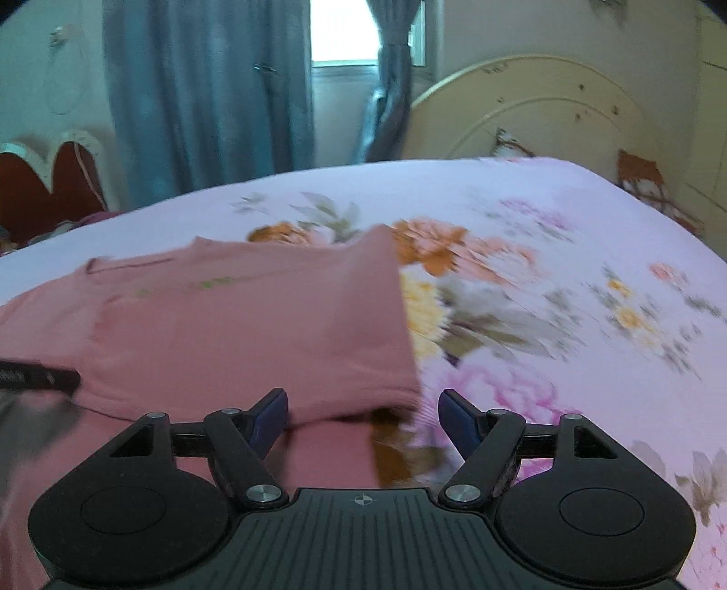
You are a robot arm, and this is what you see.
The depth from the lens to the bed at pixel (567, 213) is 394 millimeters.
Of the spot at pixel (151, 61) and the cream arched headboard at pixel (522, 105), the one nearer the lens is the spot at pixel (151, 61).
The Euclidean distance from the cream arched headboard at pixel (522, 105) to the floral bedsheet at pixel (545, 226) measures 1212 millimeters.
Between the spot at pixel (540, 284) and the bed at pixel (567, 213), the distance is 208 millimeters.
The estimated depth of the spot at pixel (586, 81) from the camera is 1050 millimeters.
